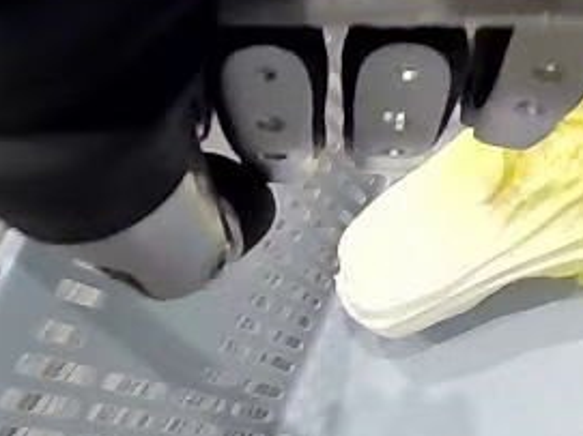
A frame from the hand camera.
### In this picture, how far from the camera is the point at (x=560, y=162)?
27 cm

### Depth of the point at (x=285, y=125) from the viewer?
10 cm

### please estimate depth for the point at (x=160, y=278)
10 cm

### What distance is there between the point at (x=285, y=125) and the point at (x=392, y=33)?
2 cm

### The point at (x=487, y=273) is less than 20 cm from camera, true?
no

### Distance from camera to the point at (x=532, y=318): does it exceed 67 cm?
no

